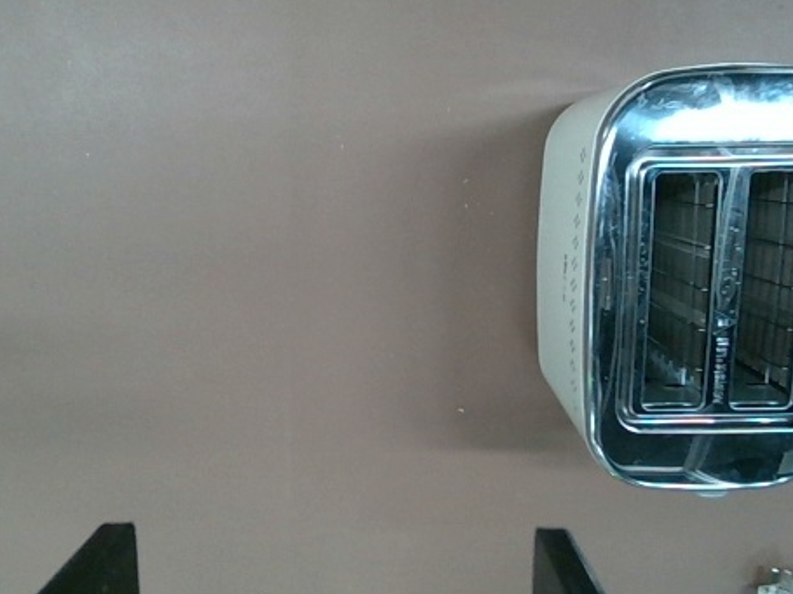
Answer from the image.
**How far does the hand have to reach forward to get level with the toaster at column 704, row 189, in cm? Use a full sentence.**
Moving straight along its axis, the tool tip reaches the level of the toaster at column 704, row 189 after 23.3 cm.

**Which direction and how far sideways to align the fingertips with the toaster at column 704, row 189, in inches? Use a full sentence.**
The lateral move that lines the hand up with the toaster at column 704, row 189 is 7.7 in right.

